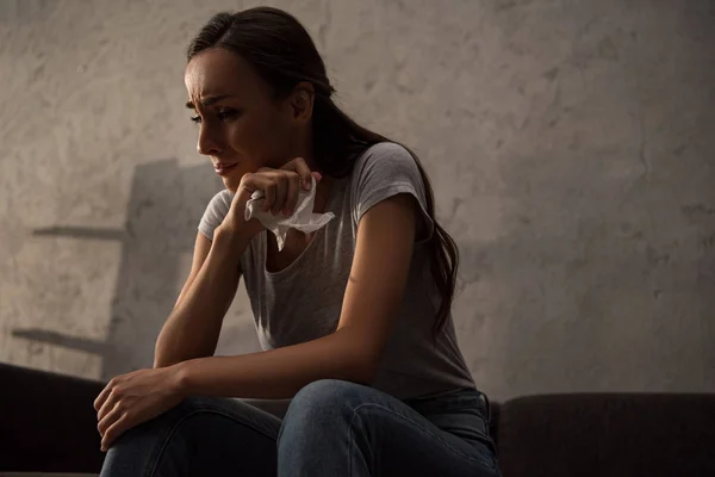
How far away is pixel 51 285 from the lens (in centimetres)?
249

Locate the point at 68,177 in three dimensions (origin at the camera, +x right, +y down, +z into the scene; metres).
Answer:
(-0.86, -0.18, 2.52)

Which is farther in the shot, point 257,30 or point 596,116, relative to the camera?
point 596,116

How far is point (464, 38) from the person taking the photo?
2096 millimetres

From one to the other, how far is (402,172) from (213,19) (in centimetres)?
39

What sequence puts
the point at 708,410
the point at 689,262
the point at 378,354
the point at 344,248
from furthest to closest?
the point at 689,262, the point at 708,410, the point at 344,248, the point at 378,354

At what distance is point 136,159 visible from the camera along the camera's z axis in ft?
7.99

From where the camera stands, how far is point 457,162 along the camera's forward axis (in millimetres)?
2062

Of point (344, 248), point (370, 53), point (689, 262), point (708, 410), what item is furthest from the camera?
point (370, 53)

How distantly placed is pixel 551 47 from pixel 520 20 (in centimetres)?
11

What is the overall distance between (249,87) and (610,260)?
1030 millimetres

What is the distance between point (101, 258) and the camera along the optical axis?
2.43m

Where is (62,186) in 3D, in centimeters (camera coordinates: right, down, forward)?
(-88, -16, 252)

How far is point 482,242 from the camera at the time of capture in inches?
79.2

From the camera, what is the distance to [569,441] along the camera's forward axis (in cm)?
152

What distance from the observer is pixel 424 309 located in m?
1.20

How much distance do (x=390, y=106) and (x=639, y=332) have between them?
0.82 metres

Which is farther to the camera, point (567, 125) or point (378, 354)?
point (567, 125)

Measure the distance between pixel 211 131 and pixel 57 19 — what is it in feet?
5.29

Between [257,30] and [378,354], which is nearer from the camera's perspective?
[378,354]

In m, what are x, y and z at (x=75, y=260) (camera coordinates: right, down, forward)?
(-0.83, 0.06, 2.47)

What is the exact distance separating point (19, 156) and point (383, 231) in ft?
6.05

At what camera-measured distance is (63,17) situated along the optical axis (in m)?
2.59
